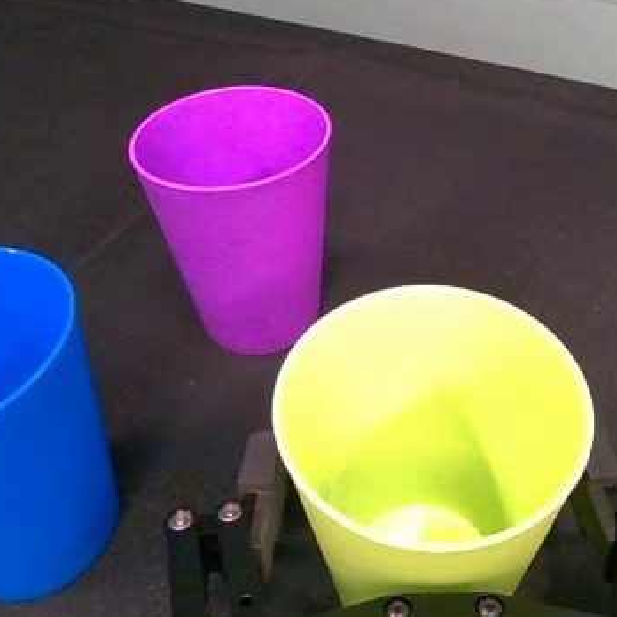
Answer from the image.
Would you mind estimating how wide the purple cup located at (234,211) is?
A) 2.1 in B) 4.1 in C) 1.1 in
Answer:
A) 2.1 in
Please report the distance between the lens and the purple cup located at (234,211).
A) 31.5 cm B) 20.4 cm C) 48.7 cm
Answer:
B) 20.4 cm
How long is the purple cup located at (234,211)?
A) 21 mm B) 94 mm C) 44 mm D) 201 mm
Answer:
B) 94 mm
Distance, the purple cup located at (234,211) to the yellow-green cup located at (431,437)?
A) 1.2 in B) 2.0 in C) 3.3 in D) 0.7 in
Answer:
C) 3.3 in
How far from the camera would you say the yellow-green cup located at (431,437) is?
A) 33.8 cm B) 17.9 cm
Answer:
B) 17.9 cm
